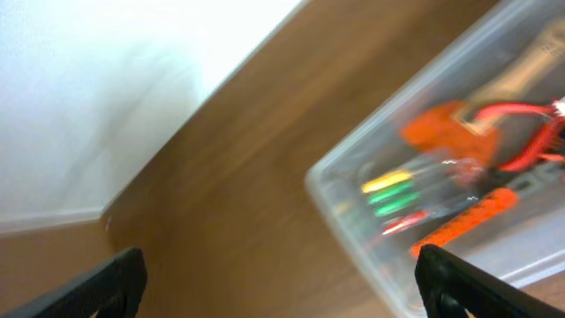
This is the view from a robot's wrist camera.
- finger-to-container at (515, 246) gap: 34.3 cm
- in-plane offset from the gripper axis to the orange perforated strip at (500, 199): 22.9 cm to the right, then 9.6 cm down
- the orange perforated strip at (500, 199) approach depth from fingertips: 17.9 cm
